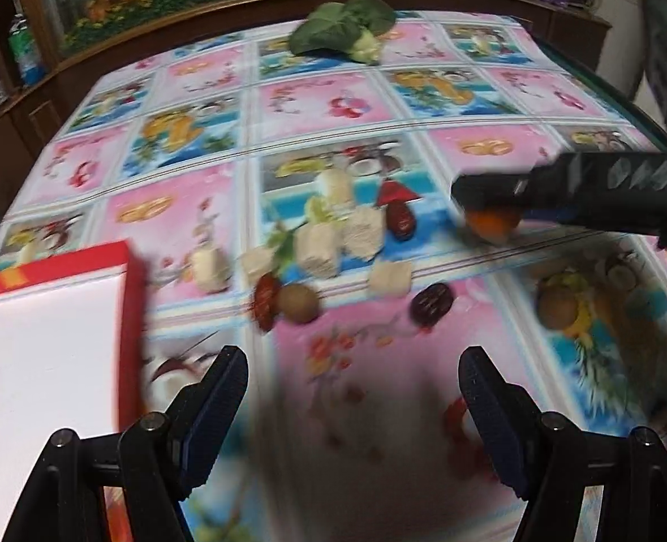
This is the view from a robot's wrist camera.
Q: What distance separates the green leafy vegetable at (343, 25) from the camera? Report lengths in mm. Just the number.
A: 348
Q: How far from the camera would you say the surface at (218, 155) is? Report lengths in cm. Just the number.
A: 28.0
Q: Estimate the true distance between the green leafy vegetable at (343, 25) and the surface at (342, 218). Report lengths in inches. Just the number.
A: 11.4
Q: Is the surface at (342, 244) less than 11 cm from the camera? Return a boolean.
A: False
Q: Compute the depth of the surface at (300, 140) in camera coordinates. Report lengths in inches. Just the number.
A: 11.1
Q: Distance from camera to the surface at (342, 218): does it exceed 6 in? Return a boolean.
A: True
